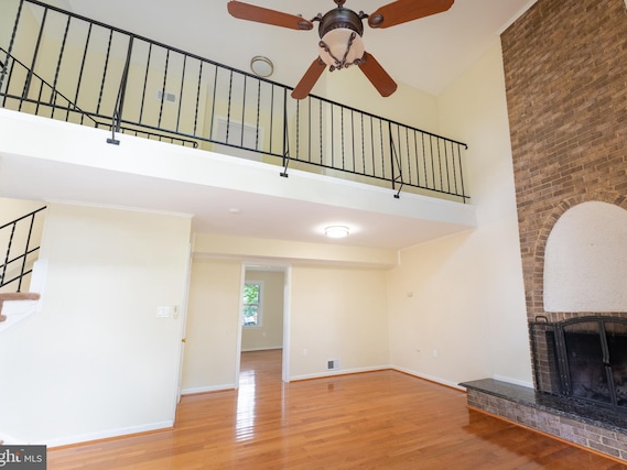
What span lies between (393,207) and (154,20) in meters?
4.38

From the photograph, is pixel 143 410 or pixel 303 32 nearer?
pixel 143 410

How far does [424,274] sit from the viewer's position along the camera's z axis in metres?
5.37

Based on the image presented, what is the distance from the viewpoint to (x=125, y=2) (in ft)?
14.1

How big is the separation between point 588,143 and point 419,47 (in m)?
2.85

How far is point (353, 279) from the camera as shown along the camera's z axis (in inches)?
242

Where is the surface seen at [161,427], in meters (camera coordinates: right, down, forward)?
(-1.62, 2.06, 3.36)

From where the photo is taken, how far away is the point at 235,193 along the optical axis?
2.98m

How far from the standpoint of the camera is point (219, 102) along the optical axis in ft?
19.9

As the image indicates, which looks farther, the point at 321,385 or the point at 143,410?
the point at 321,385

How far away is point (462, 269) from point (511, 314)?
0.94m

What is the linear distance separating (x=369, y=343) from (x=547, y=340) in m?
3.16

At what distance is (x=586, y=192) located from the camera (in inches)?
127

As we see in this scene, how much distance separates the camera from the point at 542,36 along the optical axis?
389 cm

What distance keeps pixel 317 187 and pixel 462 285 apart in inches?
113

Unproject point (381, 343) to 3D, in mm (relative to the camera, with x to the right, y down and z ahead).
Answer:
(1369, 2174, 6116)

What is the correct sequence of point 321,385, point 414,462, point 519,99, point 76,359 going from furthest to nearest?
point 321,385, point 519,99, point 76,359, point 414,462

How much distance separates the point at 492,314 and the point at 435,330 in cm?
111

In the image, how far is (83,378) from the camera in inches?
124

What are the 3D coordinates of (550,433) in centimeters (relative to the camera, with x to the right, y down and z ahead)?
(232, 194, 295)

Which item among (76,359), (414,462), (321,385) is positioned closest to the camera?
(414,462)

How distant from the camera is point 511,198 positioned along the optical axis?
4.06 meters

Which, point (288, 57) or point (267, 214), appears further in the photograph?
point (288, 57)
